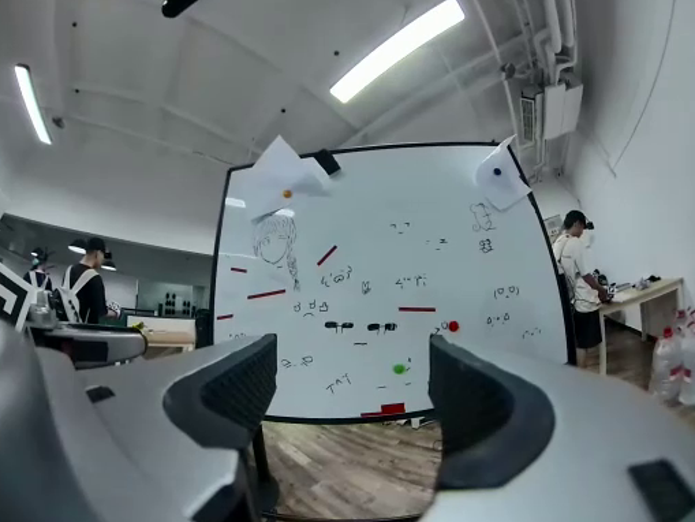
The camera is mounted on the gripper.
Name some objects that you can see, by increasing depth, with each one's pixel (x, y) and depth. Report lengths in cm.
1. whiteboard: [352, 283]; 58.4 cm
2. white paper sheet: [497, 176]; 67.2 cm
3. white paper sheet: [280, 178]; 70.1 cm
4. black whiteboard eraser: [325, 159]; 70.2 cm

